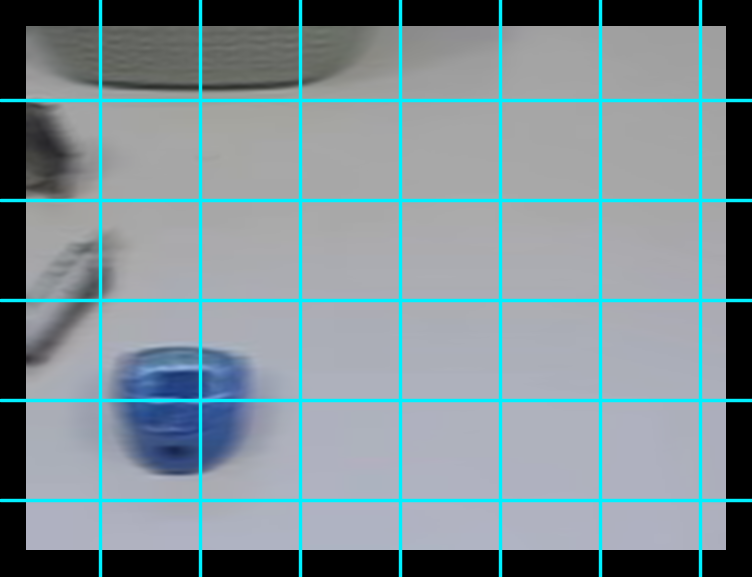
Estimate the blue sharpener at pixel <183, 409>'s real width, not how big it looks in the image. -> 0.036 metres
